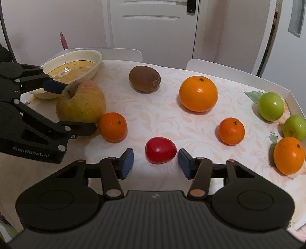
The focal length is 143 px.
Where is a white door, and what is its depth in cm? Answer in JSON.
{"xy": [153, 25], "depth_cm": 98.7}
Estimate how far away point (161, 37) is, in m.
1.05
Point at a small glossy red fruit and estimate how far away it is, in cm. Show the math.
Pixel: (160, 150)
Edge pixels: (161, 137), (161, 163)
Apparent span = 163 - 137 = 26 px
Physical span ~ 2.9 cm
Depth = focal length * physical span / apparent span = 143 * 2.9 / 26 = 15.9 cm
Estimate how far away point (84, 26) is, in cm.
85.5
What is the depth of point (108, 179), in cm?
6.9
